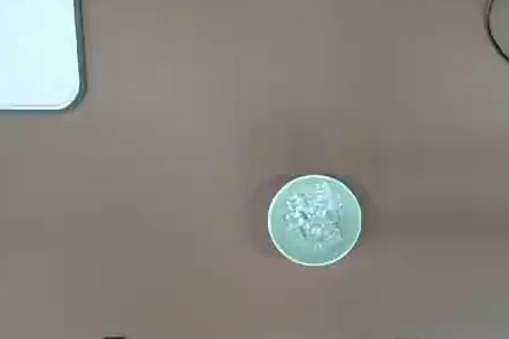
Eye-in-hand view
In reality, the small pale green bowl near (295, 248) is 12 cm wide.
